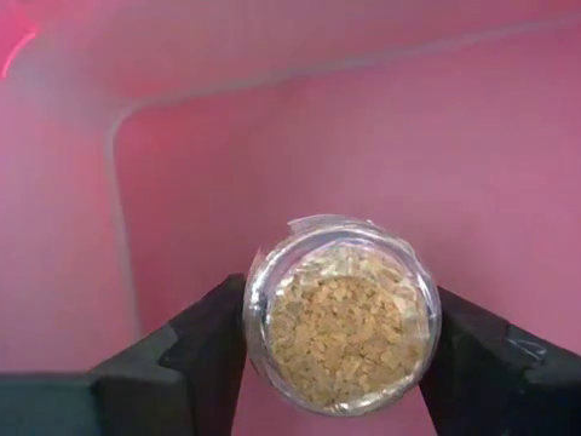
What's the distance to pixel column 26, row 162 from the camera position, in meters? 0.104 meters
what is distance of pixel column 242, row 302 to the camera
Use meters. 0.089 meters
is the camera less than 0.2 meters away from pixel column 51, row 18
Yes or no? Yes
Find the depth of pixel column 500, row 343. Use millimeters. 66 millimeters
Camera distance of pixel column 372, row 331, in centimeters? 7.6 centimeters
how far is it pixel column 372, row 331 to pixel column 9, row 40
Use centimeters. 11.1 centimeters
